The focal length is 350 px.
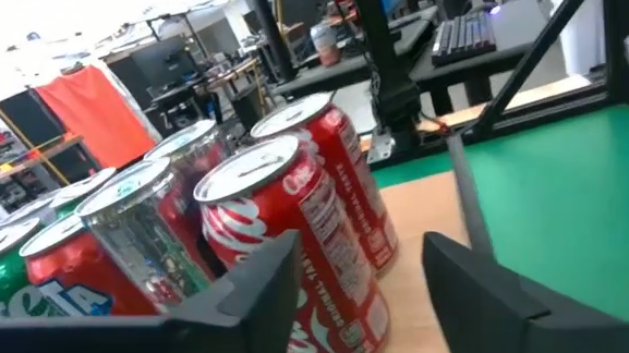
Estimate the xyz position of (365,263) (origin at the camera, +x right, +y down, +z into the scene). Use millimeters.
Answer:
(28, 47, 188)

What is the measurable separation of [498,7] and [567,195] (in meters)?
1.093

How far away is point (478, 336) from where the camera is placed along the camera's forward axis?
0.072 metres

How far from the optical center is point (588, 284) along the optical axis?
0.325m

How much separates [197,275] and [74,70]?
555.9 cm

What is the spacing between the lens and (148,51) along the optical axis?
416.5 cm

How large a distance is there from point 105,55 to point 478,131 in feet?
17.273

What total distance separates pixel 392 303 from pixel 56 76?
18.538 feet

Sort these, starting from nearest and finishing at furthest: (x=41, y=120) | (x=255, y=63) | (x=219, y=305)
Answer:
(x=219, y=305) → (x=41, y=120) → (x=255, y=63)

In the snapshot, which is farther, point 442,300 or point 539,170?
point 539,170

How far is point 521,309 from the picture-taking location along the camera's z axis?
59 mm

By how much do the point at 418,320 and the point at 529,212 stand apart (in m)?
0.325

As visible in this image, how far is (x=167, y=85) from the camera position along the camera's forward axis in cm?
431.8

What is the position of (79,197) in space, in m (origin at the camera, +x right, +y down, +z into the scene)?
(-0.179, 0.016, 0.274)

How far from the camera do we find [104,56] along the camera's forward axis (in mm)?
4670

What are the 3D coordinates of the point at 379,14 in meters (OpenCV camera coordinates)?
(0.106, -0.262, 0.571)

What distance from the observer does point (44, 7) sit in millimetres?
4342

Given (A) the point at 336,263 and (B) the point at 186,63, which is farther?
(B) the point at 186,63

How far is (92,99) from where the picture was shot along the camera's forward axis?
4.847 meters

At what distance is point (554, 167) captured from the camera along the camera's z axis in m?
0.492

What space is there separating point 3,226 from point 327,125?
28.9cm

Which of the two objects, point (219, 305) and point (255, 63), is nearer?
point (219, 305)

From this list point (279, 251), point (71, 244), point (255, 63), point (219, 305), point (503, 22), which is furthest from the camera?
point (255, 63)
